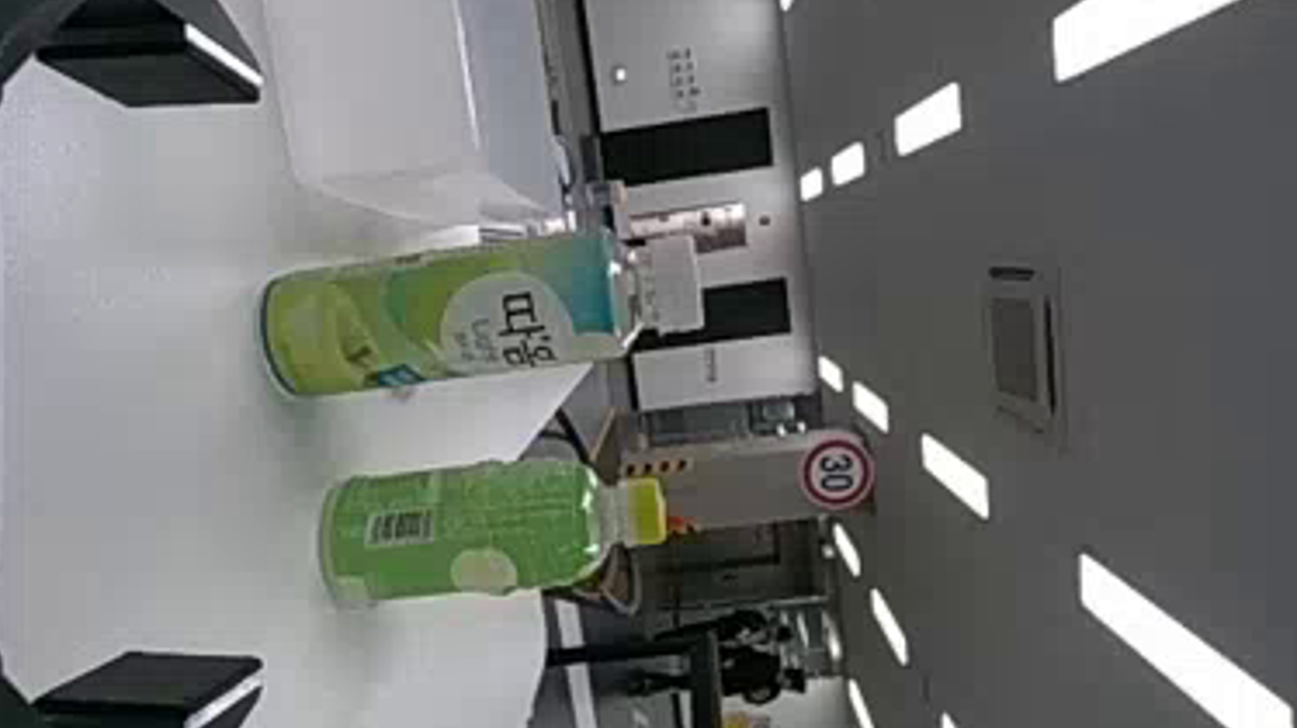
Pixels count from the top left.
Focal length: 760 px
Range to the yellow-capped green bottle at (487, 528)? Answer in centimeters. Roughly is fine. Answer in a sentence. The yellow-capped green bottle at (487, 528) is at a depth of 36 cm.
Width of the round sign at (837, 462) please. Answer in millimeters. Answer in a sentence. The round sign at (837, 462) measures 448 mm across.
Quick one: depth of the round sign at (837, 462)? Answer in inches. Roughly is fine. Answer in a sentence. The round sign at (837, 462) lies at roughly 189 in from the camera.
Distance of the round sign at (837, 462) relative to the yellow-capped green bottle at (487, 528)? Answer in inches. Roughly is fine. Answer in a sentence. As the crow flies, the yellow-capped green bottle at (487, 528) to the round sign at (837, 462) is 185 in.
